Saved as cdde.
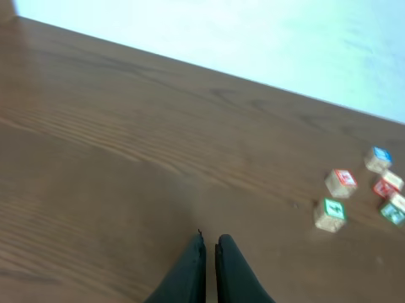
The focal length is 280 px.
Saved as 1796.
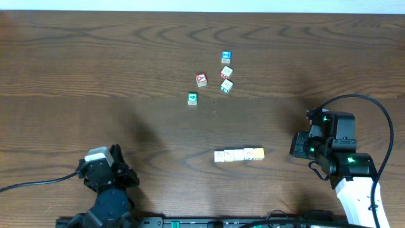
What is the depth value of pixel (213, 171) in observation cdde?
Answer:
~0.420 m
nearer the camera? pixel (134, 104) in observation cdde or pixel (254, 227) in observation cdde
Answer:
pixel (254, 227) in observation cdde
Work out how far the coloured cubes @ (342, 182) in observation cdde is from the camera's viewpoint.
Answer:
~0.407 m
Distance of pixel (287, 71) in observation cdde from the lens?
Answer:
~0.618 m
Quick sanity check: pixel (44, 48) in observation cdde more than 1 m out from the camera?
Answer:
no
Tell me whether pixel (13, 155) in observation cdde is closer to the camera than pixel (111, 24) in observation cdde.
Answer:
yes
